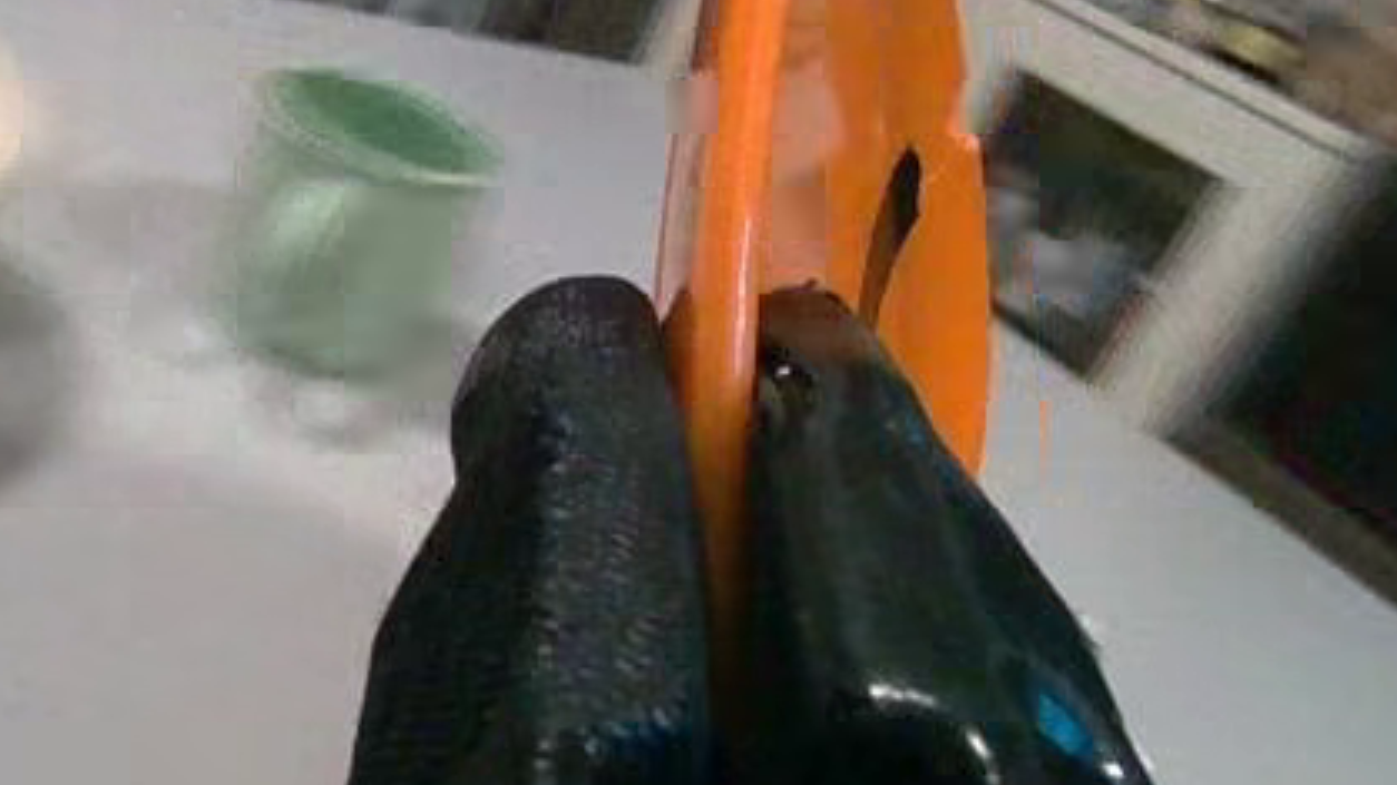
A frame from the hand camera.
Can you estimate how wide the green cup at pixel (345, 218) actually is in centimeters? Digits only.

7.2

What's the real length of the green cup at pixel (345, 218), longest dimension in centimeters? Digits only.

11.1

